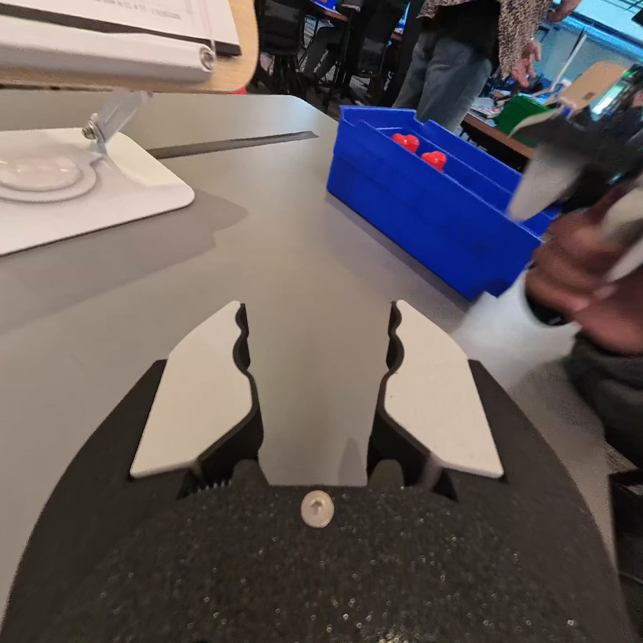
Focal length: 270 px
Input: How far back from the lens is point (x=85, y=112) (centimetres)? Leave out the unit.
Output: 34.3
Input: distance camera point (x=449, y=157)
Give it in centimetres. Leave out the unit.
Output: 44.6
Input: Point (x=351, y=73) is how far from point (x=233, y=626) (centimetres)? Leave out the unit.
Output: 415.4
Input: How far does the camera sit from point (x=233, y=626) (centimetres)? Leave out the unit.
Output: 3.7
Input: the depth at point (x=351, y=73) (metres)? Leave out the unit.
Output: 3.046
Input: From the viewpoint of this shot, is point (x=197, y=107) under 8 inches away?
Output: nope
